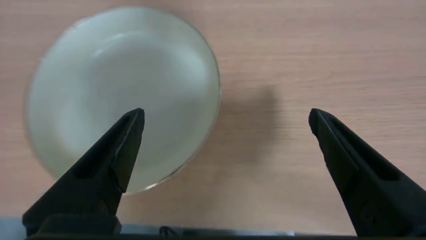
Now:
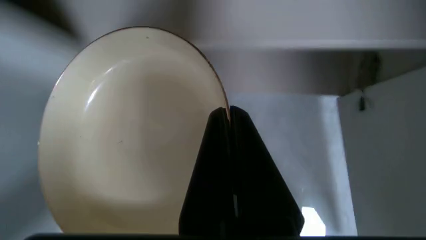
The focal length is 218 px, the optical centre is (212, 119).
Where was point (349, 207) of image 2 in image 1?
out of view
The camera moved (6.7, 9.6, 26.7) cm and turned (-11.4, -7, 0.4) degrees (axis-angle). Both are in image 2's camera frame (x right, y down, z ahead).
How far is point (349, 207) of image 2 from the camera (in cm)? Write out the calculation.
Same point in image 1: out of view, so can't triangulate
Estimated depth ≈ 57.5 cm
